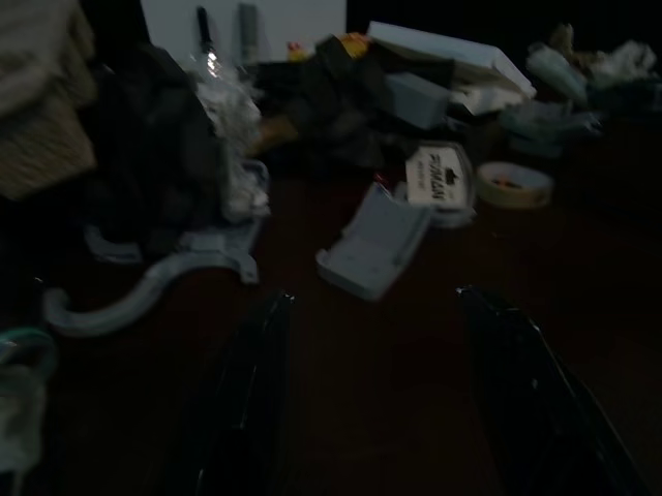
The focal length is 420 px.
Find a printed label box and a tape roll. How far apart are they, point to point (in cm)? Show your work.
Printed label box: pixel (434, 176), depth ≈ 36.1 cm
Tape roll: pixel (514, 184), depth ≈ 35.4 cm
Difference in the image plane ≈ 6.6 cm
Depth difference = 36.1 - 35.4 = 0.7 cm
Total distance = √(difference in the image plane² + depth difference²) = √(6.6² + 0.7²) = 6.6 cm
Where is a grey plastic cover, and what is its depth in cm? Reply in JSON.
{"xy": [374, 248], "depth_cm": 28.9}
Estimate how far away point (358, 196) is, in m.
0.349
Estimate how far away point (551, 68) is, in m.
0.346
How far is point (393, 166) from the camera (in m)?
0.386
